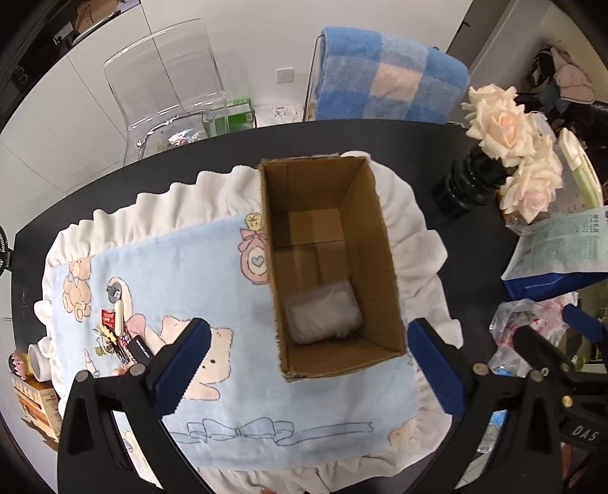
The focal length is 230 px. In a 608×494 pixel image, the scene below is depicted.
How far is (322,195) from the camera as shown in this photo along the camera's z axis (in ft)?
0.960

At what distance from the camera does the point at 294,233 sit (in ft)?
1.075

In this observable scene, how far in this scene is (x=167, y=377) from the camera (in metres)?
0.066

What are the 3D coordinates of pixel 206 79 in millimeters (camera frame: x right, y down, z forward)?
(-500, -838, 826)

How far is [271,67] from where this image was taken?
868mm

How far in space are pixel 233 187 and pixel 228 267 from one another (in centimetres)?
11.9

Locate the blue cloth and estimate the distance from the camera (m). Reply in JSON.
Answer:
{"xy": [213, 274], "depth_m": 0.318}

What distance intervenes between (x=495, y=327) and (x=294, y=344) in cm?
35.2

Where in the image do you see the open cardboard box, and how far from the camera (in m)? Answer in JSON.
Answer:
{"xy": [330, 262], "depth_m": 0.324}

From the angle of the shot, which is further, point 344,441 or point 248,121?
point 248,121

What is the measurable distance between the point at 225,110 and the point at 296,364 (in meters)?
0.922

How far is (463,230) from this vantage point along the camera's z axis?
1.222 ft

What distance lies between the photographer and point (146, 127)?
706mm

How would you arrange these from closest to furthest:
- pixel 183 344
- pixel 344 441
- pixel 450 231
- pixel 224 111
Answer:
pixel 183 344, pixel 344 441, pixel 450 231, pixel 224 111

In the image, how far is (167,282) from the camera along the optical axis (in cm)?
31.0

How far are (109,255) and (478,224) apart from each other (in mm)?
710

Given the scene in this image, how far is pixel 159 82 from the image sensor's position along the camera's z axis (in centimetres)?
71.9

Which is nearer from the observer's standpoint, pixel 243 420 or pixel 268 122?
pixel 243 420

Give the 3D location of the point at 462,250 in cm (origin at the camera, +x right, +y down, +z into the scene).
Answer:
(28.0, -0.2, 36.2)

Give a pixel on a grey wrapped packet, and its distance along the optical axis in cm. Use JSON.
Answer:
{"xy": [323, 313], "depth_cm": 28.5}
